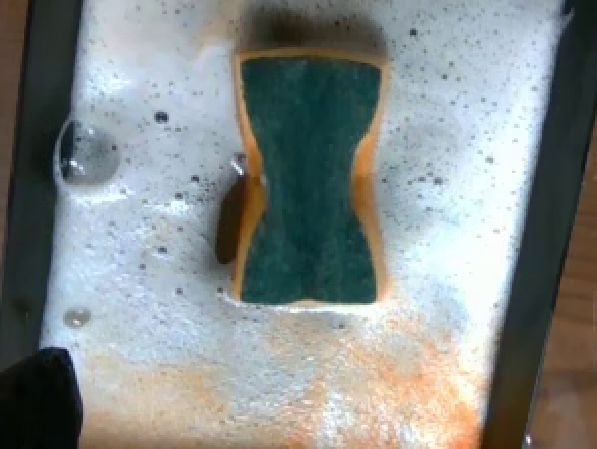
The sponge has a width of 4.7 centimetres.
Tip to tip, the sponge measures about 9.0 centimetres.
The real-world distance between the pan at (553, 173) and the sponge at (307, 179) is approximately 9.9 centimetres.
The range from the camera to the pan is 26.0 centimetres.
